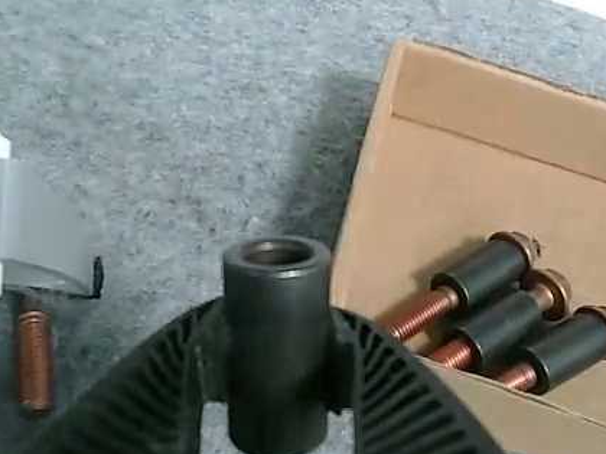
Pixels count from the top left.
Is the separation between the cardboard box at 512,126 and the camera under 60 centimeters? Write 1 for yes and 0 for no.
Answer:
1
Is the black sleeve at 274,290 at a shallower depth than the surface at 587,339? Write 1 for yes and 0 for no.
Answer:
1
please estimate depth for the surface at 456,306
Answer:
23.3 centimeters
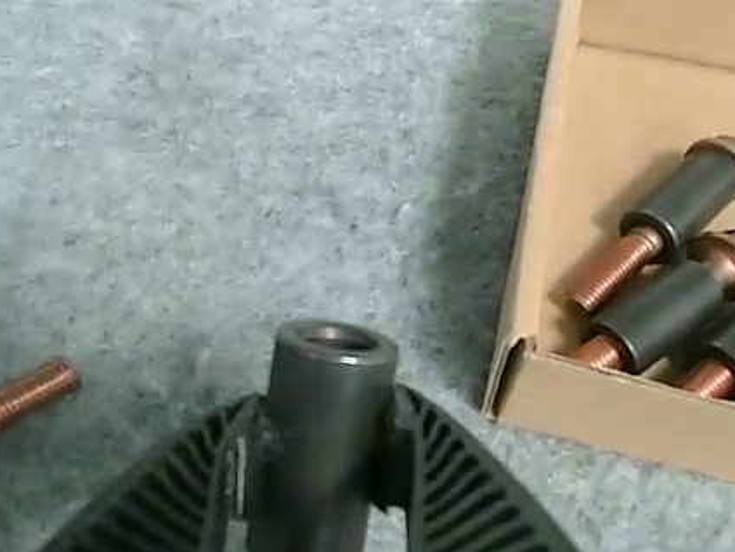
Is the separation between the smooth black tubular sleeve at 318,483 and the camera under 7 centimeters? Write 1 for yes and 0 for no.
Answer:
0
Is the surface at 429,337 at a shallower depth than the surface at 429,108? Write 1 for yes and 0 for no.
Answer:
1
please estimate depth for the surface at 591,479
Answer:
18.6 centimeters
